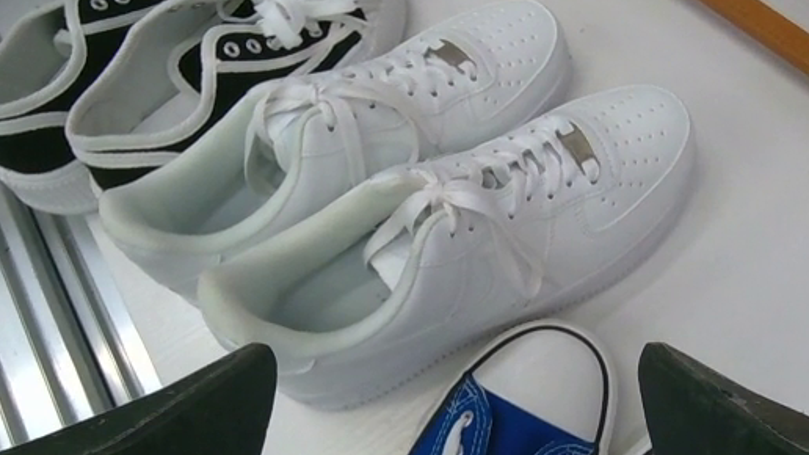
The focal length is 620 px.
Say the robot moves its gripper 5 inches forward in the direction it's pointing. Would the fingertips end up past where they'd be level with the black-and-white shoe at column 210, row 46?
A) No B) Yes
A) No
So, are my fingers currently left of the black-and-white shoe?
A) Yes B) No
B) No
